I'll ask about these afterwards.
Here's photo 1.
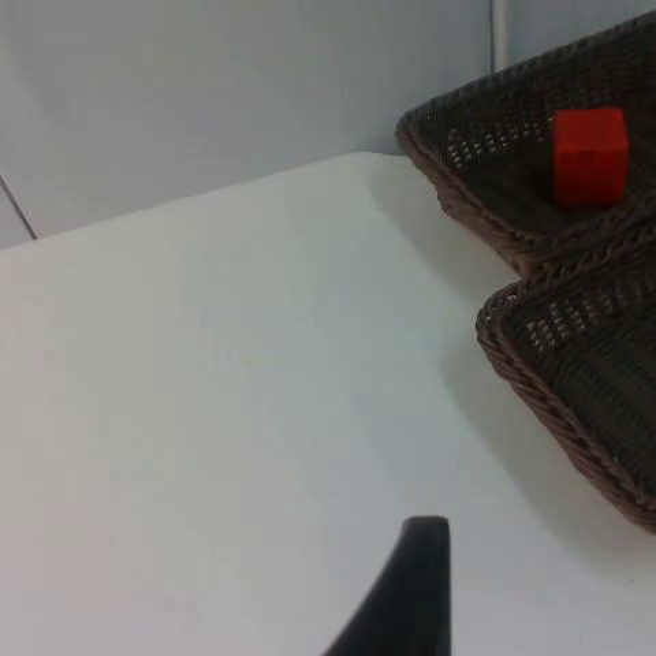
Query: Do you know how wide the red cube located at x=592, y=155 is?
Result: 5.1 cm
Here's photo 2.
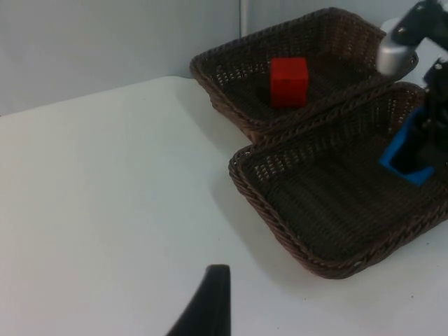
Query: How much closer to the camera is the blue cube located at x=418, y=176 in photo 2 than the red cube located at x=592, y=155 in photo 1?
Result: 13.9 cm
